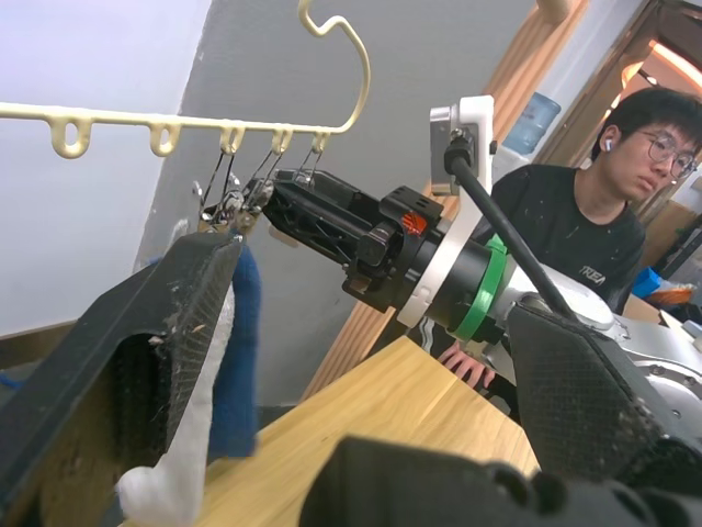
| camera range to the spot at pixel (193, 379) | 7cm |
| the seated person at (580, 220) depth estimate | 94cm |
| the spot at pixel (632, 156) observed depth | 87cm |
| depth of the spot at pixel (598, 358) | 7cm |
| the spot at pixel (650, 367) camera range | 20cm |
